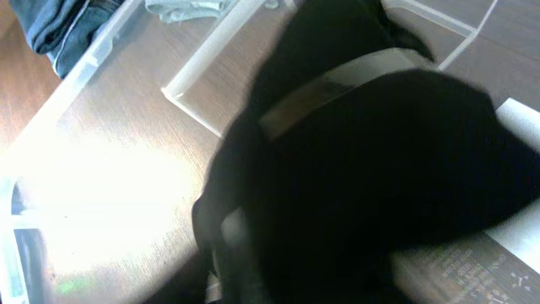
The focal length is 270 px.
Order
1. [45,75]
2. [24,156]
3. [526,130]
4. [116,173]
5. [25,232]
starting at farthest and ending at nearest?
[45,75] > [24,156] > [25,232] > [116,173] > [526,130]

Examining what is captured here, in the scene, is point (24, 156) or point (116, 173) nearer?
point (116, 173)

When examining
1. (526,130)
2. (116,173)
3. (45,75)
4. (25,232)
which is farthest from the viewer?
(45,75)

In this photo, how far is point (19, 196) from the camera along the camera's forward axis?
0.378m

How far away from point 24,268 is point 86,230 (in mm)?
105

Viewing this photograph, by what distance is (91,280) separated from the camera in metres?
0.279

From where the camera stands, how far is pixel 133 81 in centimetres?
34.0

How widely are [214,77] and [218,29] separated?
0.058 meters

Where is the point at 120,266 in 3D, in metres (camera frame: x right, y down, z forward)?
(-0.145, 0.114, 0.268)

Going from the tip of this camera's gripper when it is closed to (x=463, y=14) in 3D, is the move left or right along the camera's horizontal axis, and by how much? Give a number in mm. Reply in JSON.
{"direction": "right", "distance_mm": 135}

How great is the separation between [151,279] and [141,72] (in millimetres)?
239

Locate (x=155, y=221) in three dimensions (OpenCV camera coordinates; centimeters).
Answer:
(-10.8, 6.8, 26.4)

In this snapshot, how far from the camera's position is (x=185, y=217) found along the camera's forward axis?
251 millimetres

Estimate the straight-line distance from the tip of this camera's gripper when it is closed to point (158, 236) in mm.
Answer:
198

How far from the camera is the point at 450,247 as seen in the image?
0.517 ft

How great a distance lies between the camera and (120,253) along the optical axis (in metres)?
0.272

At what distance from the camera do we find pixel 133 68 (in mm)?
347

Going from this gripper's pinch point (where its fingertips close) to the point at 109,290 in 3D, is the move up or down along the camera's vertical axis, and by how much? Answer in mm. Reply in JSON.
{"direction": "down", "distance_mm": 102}

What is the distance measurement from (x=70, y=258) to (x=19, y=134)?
0.255 m

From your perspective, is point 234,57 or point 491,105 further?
point 234,57

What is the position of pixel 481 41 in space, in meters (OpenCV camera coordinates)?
(0.143, -0.073, 0.181)

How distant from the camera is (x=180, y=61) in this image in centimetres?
31.3

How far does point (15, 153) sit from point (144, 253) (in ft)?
1.061

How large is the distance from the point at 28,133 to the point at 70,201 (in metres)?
0.178

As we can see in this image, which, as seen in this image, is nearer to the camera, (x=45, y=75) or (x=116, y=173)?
(x=116, y=173)

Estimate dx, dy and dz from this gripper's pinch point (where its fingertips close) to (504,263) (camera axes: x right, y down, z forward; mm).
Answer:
(129, 26, 53)

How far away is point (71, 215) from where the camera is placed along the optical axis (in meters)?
0.321
